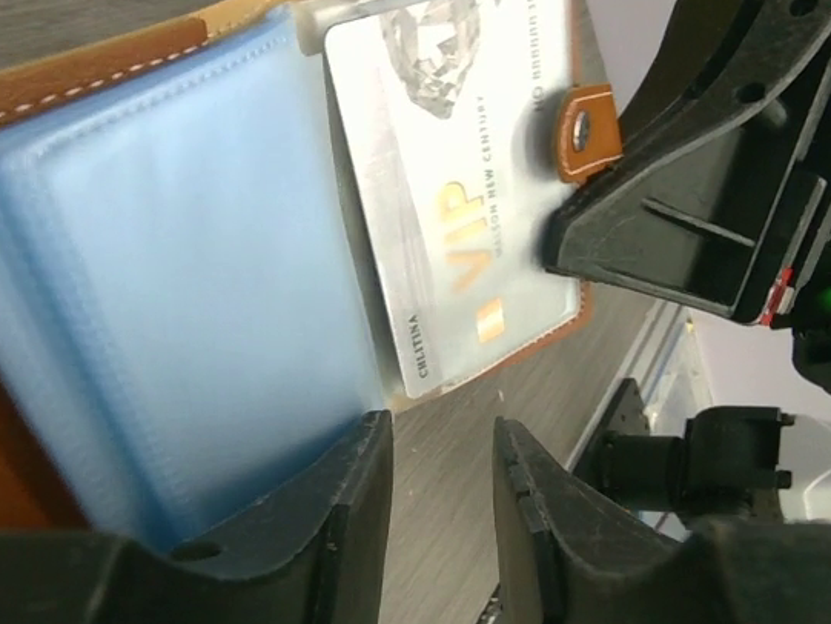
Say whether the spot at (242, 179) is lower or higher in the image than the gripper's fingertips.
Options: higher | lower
higher
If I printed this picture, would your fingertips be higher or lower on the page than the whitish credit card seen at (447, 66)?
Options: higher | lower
lower
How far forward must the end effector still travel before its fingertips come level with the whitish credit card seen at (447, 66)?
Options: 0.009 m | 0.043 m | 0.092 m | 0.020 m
0.043 m
